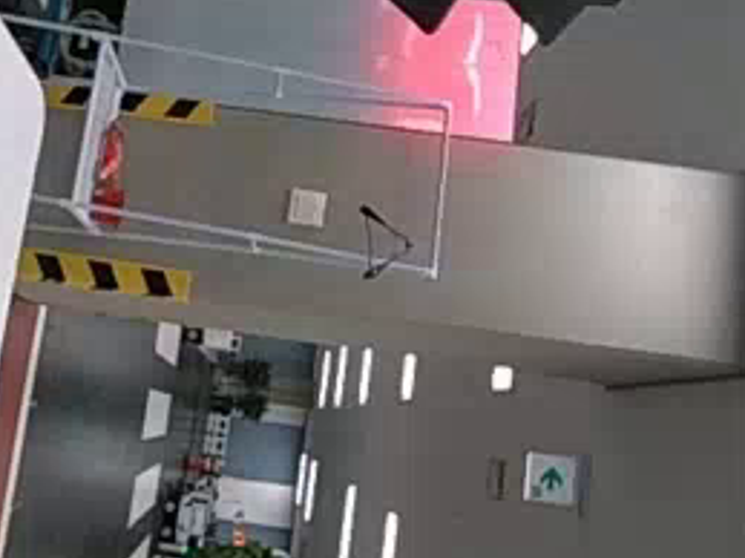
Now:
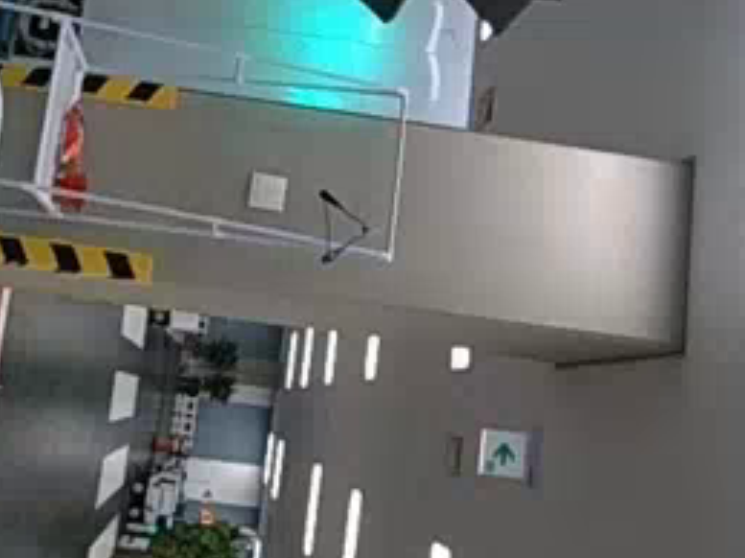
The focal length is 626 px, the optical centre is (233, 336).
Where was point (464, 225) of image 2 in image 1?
[511, 241]
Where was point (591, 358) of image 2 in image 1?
[645, 379]
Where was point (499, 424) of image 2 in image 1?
[544, 448]
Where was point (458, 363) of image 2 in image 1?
[500, 384]
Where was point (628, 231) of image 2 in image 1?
[686, 247]
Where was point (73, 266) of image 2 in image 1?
[110, 283]
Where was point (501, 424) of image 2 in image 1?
[547, 448]
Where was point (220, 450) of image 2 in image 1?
[252, 469]
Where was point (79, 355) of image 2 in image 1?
[113, 372]
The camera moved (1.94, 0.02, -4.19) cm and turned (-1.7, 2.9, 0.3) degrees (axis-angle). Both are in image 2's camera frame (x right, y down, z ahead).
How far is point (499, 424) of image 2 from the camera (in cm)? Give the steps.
In image 1: (544, 448)
Lens distortion: small
Corrected for the turn = (544, 448) rotated by (1.7, -2.9, -0.3) degrees = (505, 425)
Parallax in x = 505 - 499 = 6 px, too small to triangulate
Depth by eye ≈ 354.5 cm
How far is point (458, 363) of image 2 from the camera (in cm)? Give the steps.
In image 1: (500, 384)
Lens distortion: small
Corrected for the turn = (500, 384) rotated by (1.7, -2.9, -0.3) degrees = (463, 363)
Parallax in x = 463 - 458 = 5 px, too small to triangulate
Depth by eye ≈ 421.5 cm
